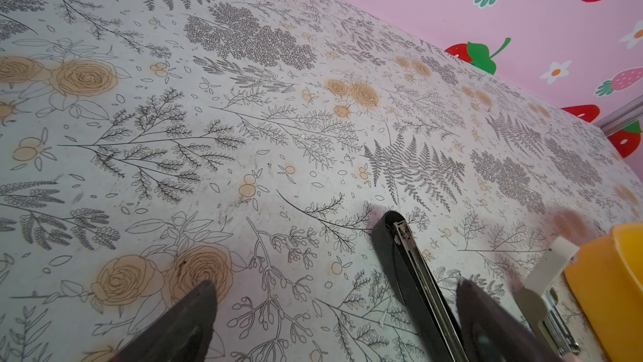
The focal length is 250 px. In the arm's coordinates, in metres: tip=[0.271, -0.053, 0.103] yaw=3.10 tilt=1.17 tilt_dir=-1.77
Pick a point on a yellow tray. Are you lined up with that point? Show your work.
Yellow tray: at (629, 295)
Where the gripper would land if lowered straight down: (282, 325)
Offset right in the picture ≈ 0.330 m
Offset up in the picture ≈ 0.029 m
Picture right, in the arm's axes = (cos(yaw), sin(yaw)) = (cos(3.10), sin(3.10)) = (-0.999, 0.042)
Picture up, in the arm's axes = (-sin(yaw), cos(yaw)) = (-0.042, -0.999)
Move = offset right * picture right + offset up * picture up = 0.330 * (-0.999, 0.042) + 0.029 * (-0.042, -0.999) = (-0.331, -0.015) m
Goal = tip + move = (0.271, -0.053) + (-0.331, -0.015) = (-0.060, -0.068) m
Length of the move = sqrt((-0.331)^2 + (-0.015)^2) = 0.331 m
Lined up (within 0.02 m)? 0.331 >= 0.02, so no
